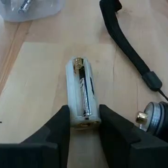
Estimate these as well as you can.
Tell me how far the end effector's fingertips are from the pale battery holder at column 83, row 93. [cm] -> 1.5 cm
